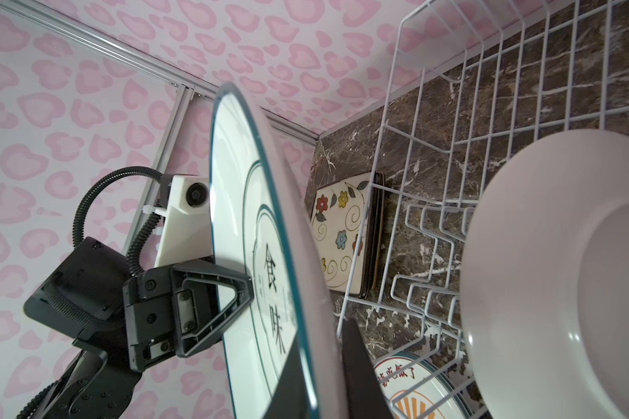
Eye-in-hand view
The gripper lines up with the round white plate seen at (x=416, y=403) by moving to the right.
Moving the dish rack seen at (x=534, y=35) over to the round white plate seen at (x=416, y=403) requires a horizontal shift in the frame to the left.
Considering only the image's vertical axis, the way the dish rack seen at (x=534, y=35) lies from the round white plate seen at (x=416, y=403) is up.
